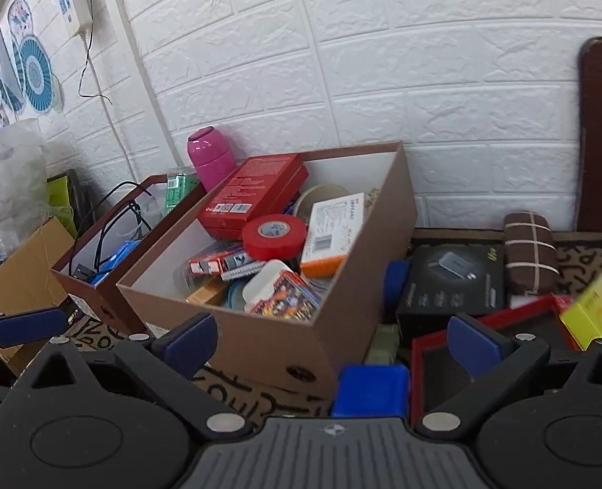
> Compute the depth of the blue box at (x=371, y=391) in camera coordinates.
The blue box at (x=371, y=391) sits 26.2 cm from the camera.
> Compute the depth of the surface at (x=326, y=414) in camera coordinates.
The surface at (x=326, y=414) sits 31.3 cm from the camera.
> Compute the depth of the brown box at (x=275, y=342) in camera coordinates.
The brown box at (x=275, y=342) sits 28.4 cm from the camera.
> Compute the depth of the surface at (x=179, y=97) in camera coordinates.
The surface at (x=179, y=97) sits 56.4 cm from the camera.
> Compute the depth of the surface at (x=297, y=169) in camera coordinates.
The surface at (x=297, y=169) sits 50.8 cm from the camera.
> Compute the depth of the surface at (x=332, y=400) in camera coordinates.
The surface at (x=332, y=400) sits 32.3 cm from the camera.
